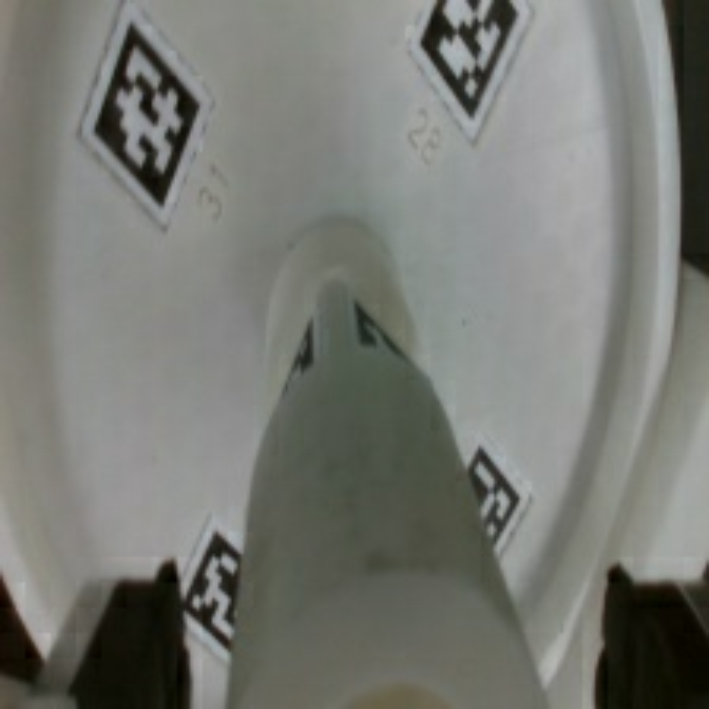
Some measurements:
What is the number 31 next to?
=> The number 31 is next to a black and white square marker.
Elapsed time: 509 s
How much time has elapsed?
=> 509 seconds have elapsed.
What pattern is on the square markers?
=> Blocky black and white code pattern
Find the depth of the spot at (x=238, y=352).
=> Approximately 150 millimeters.
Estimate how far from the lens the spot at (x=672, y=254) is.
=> Approximately 149 millimeters.
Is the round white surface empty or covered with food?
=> The round white surface has no food on it.
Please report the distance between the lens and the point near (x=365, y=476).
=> Approximately 67 millimeters.
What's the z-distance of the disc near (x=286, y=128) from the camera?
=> Approximately 138 millimeters.
